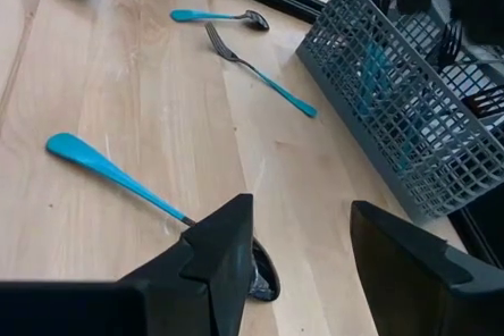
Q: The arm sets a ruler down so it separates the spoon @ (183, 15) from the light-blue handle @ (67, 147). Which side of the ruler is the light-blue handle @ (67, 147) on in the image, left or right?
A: left
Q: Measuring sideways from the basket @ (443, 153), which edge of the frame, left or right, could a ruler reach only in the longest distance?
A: left
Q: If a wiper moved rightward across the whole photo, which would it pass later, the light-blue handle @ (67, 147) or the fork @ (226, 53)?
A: the fork
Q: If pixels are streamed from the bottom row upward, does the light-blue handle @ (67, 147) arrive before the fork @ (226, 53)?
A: yes
